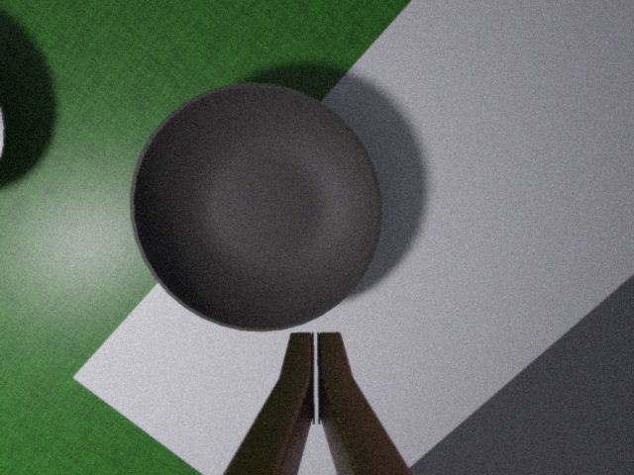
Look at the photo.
Tell me the distance from the viewpoint to the bowl at (256, 207).
(A) 57 centimetres (B) 33 centimetres
Answer:
(B) 33 centimetres
camera to point (143, 230) distance pls
(A) 31 centimetres (B) 110 centimetres (C) 58 centimetres (D) 16 centimetres
Answer:
(A) 31 centimetres
What's the distance to point (119, 48) from the camera position?
(A) 31 centimetres (B) 44 centimetres
Answer:
(A) 31 centimetres
How far apart are the bowl at (256, 207) and point (627, 119) in real space, point to point?
(A) 66 centimetres (B) 30 centimetres (C) 14 centimetres
Answer:
(B) 30 centimetres
Distance of point (551, 436) relative to point (119, 48)?
(A) 128 centimetres (B) 198 centimetres
Answer:
(A) 128 centimetres
Could you work out the distance between point (143, 230) and point (411, 358)?
(A) 121 centimetres (B) 11 centimetres (C) 55 centimetres (D) 25 centimetres
Answer:
(D) 25 centimetres
